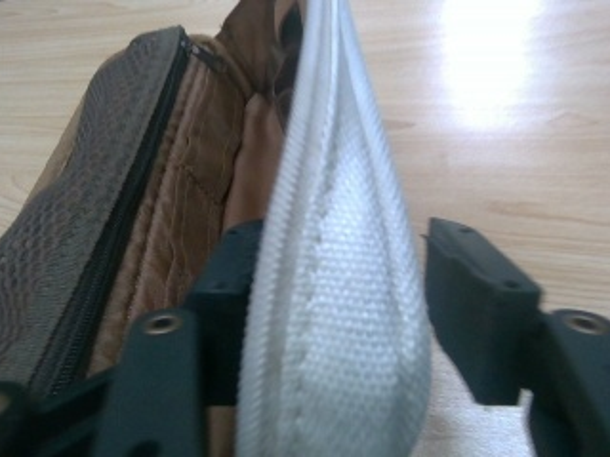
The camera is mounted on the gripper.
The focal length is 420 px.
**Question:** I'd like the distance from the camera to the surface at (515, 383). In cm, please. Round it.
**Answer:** About 7 centimetres

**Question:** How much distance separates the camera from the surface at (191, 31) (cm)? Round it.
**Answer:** About 33 centimetres

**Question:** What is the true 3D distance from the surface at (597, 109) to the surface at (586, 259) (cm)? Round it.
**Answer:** About 9 centimetres

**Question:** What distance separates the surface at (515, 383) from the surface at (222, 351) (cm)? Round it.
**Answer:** About 5 centimetres

